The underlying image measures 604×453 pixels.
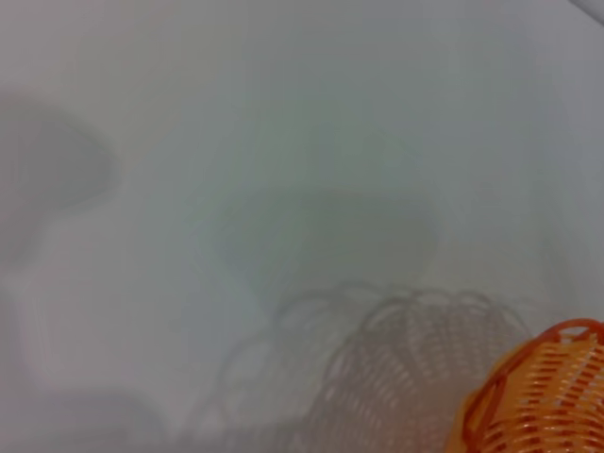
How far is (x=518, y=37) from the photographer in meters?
0.36

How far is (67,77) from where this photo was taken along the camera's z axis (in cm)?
17.8

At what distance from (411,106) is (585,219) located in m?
0.17

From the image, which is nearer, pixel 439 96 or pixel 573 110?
pixel 439 96

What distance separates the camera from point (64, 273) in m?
0.17

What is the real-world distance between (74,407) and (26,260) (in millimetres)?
42

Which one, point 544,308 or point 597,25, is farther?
point 597,25

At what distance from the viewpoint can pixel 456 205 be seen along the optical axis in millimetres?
289

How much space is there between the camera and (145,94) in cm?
19.3

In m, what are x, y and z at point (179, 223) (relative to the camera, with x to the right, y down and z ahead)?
(-0.038, -0.002, 0.191)

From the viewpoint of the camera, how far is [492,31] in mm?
343

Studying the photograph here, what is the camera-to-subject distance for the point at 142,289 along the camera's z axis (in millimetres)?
179

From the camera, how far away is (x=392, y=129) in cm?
26.9

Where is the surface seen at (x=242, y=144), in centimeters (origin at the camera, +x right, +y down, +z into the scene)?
(-2.0, -3.1, 21.3)

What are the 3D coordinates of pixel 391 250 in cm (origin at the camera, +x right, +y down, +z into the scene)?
(4.2, 1.0, 25.3)

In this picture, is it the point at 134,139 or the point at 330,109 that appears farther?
the point at 330,109

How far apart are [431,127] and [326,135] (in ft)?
0.24

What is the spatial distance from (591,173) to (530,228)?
0.10 m

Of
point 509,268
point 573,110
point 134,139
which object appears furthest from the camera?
point 573,110

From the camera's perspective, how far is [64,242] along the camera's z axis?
16.7cm

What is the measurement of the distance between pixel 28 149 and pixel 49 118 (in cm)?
1.2

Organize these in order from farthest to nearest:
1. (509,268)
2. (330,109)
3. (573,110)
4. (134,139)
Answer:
(573,110) → (509,268) → (330,109) → (134,139)

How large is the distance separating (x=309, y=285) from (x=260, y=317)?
2.6 centimetres
